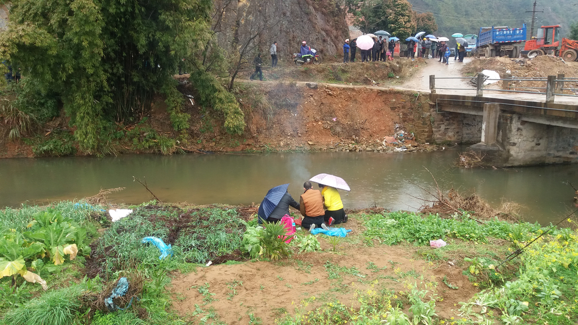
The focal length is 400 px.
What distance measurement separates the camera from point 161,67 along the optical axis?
18609 millimetres

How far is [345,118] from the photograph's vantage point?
20547mm

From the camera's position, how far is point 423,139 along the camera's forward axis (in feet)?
65.6

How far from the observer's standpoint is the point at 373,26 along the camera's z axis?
3216 cm

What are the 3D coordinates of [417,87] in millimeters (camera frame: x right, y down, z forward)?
(7103, -4137, 22172)

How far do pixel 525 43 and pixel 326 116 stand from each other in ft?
55.8

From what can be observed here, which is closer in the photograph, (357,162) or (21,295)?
(21,295)

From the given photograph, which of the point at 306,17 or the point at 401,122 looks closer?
the point at 401,122

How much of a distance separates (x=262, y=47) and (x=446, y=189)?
1678cm

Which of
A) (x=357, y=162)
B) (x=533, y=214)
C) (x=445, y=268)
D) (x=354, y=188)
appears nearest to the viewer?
(x=445, y=268)

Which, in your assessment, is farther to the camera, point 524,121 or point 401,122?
point 401,122

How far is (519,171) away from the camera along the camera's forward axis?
1521 centimetres

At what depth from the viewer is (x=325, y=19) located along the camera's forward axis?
93.0 ft

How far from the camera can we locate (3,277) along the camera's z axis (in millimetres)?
4898

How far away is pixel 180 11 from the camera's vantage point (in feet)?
53.9

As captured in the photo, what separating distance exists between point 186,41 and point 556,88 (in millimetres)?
16397

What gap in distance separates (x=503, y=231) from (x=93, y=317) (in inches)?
266

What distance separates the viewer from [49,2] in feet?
48.2

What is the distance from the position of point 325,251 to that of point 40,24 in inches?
572

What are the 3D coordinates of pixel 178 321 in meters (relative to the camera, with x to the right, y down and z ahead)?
(-1.21, 1.74, 4.38)

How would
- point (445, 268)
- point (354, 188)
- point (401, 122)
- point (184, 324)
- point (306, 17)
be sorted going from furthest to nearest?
1. point (306, 17)
2. point (401, 122)
3. point (354, 188)
4. point (445, 268)
5. point (184, 324)

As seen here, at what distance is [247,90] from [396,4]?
18.3 m

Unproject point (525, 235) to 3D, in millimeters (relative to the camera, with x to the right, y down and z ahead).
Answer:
(3992, 1232, 6758)
